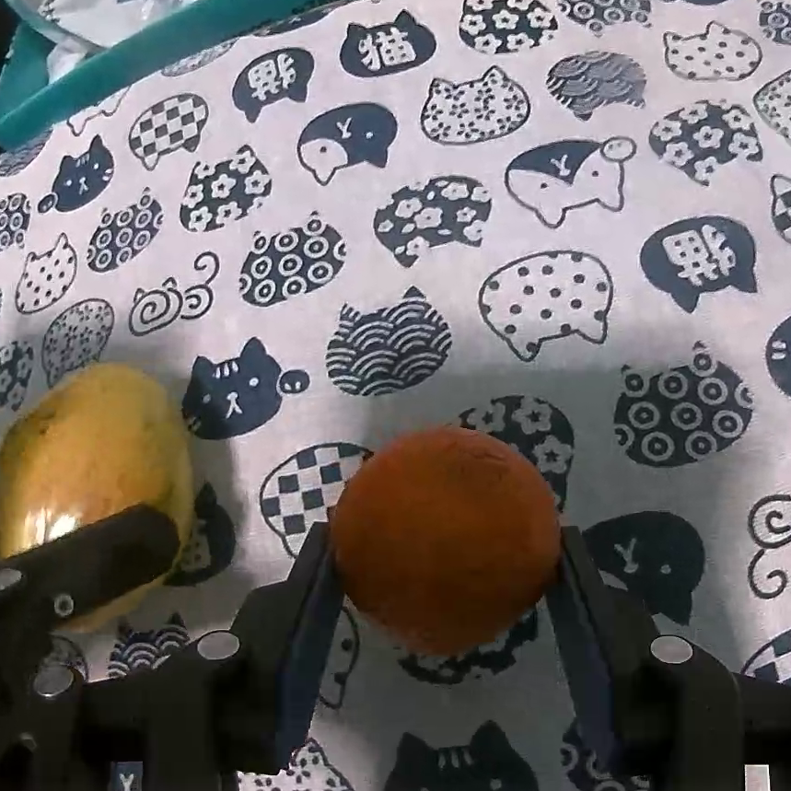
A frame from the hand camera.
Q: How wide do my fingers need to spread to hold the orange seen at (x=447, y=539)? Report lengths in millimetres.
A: I'd put it at 43 mm.
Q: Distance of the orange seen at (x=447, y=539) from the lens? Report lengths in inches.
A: 3.9 in, roughly.
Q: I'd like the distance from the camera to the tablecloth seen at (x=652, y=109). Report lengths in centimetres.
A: That's 18.5 cm.
